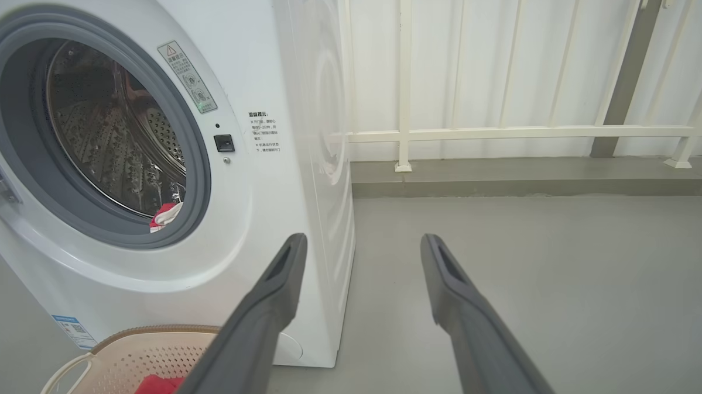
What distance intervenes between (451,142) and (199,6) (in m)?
1.078

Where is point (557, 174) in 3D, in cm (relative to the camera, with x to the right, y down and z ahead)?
(74.8, -8.2, 102.7)

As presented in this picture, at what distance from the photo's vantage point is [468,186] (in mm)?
1051

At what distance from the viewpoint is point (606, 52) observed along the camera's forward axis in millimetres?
969

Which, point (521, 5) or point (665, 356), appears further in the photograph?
point (521, 5)

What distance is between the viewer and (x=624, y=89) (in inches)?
39.69

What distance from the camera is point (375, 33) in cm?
97.8

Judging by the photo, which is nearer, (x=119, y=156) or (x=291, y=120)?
(x=291, y=120)

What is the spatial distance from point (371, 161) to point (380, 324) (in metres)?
0.736

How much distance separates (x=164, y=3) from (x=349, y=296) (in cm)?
61.5

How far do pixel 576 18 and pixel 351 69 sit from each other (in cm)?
76.3

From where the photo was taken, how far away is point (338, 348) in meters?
0.535

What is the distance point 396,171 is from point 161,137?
0.767 m

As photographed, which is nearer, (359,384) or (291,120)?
(291,120)

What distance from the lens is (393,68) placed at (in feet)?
3.352

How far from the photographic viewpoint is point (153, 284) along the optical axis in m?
0.470

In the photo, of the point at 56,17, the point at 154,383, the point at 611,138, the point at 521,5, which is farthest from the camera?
the point at 611,138

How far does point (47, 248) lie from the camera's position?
0.455 meters

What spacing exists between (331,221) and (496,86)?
0.914 metres

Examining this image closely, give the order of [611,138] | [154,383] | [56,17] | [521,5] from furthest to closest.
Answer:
[611,138] → [521,5] → [154,383] → [56,17]

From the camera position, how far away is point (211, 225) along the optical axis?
0.408m

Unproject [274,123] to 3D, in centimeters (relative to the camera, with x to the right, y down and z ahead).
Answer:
(-8.2, -8.0, 31.0)

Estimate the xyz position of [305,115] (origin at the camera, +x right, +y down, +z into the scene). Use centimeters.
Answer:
(-5.5, -10.0, 35.0)
